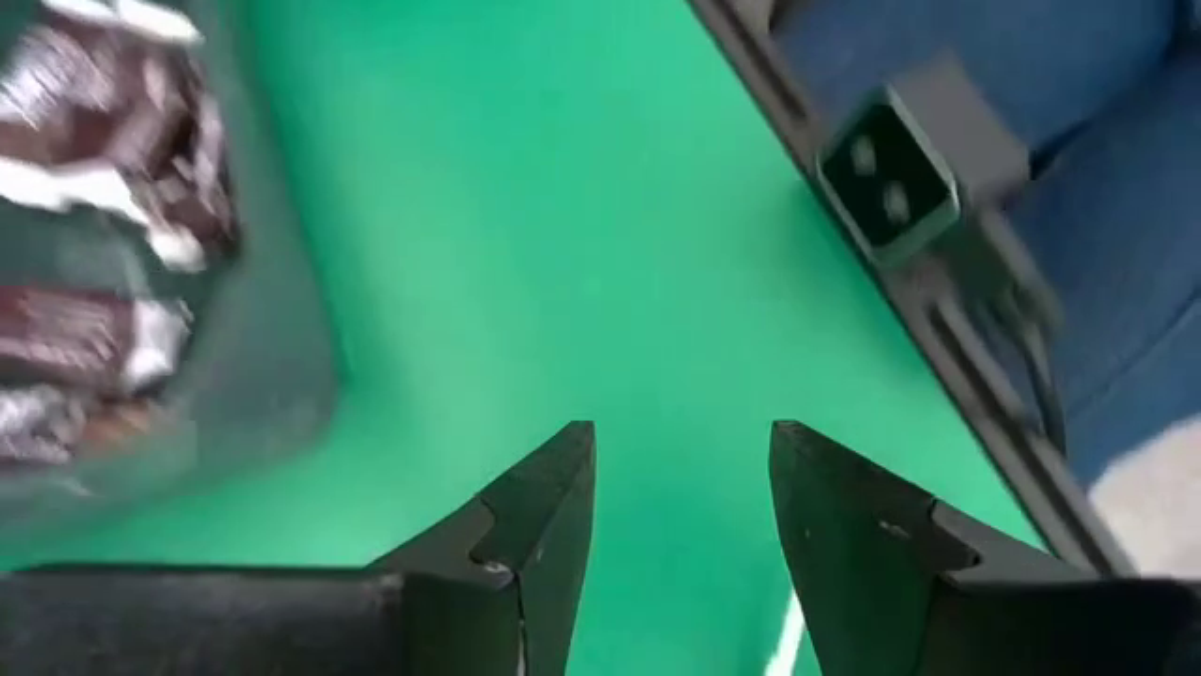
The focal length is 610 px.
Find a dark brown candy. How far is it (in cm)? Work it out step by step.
Position in the image: (85, 340)
Opposite edges: (88, 390), (96, 294)
Span in pixels = sqrt((96 - 88)^2 + (390 - 294)^2) = 96 px
Actual span ≈ 2.8 cm
Depth = focal length * actual span / span in pixels = 610 * 2.8 / 96 = 17.8 cm
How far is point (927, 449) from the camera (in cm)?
19.4
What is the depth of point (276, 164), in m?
0.208
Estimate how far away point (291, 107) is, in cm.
21.5
